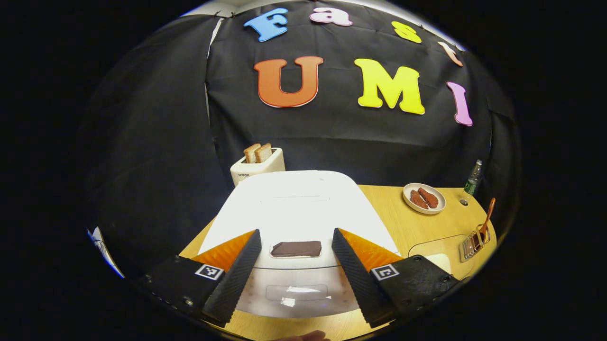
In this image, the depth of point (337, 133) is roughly 0.64m.
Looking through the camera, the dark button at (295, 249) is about 0.14m away.
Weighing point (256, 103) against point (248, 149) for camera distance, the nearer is point (248, 149).
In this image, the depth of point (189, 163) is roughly 0.56m.
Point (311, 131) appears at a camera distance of 0.65m.
